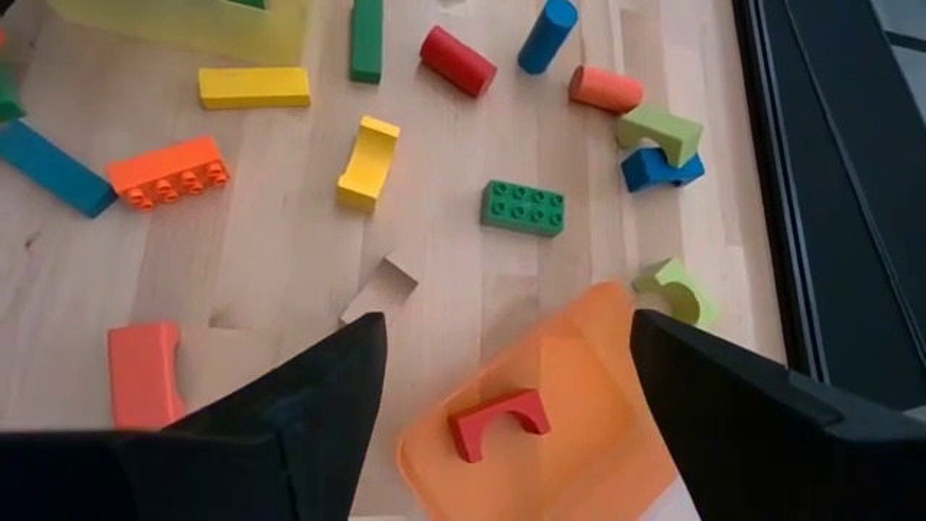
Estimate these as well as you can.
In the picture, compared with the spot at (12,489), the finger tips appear higher.
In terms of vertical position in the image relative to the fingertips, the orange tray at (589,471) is further down.
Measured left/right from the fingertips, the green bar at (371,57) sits 8.6 centimetres to the left.
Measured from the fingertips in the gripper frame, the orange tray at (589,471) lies 8.3 centimetres to the right, 21.5 centimetres down and 17.6 centimetres forward.
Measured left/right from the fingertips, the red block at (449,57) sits 2.3 centimetres to the left.
